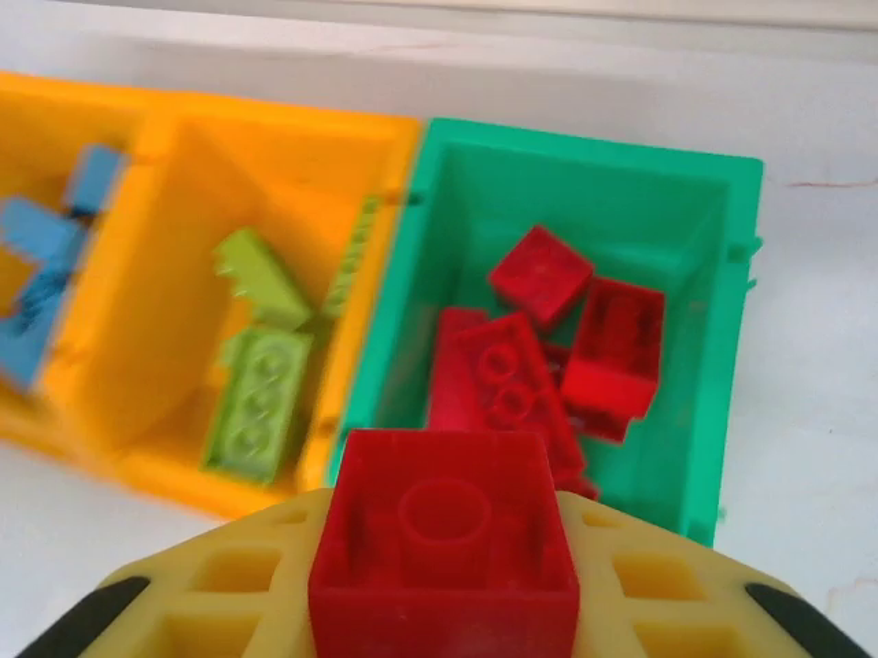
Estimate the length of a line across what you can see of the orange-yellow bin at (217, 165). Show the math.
Real size ≈ 17.8 cm
Opposite edges: (163, 495), (211, 97)
Size in pixels = √((211 - 163)² + (495 - 97)²) = 401 px
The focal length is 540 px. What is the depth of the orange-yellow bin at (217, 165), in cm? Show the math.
Depth = focal length × real size / size in pixels = 540 × 17.8 / 401 = 24.0 cm
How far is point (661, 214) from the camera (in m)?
0.205
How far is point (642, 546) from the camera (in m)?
0.072
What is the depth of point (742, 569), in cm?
6.6
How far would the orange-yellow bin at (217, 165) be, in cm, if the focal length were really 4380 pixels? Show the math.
Depth = focal length × real size / size in pixels = 4380 × 17.8 / 401 = 194.4 cm
